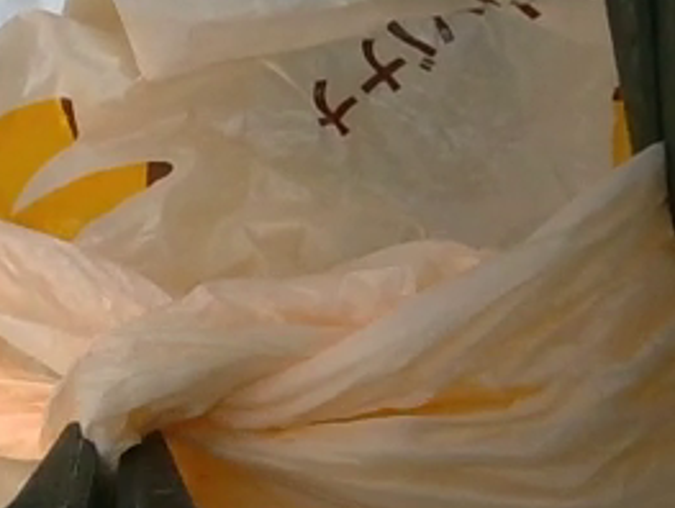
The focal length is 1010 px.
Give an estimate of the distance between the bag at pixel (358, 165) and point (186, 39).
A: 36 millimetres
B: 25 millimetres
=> A: 36 millimetres
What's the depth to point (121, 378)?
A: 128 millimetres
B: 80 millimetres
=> A: 128 millimetres
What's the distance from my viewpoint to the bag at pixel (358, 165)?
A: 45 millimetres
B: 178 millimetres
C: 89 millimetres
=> B: 178 millimetres
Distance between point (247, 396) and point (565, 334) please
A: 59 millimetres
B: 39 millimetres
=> B: 39 millimetres
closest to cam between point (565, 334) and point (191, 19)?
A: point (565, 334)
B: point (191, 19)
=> A: point (565, 334)
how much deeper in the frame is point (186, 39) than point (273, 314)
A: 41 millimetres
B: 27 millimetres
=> A: 41 millimetres
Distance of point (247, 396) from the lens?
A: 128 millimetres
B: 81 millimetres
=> A: 128 millimetres
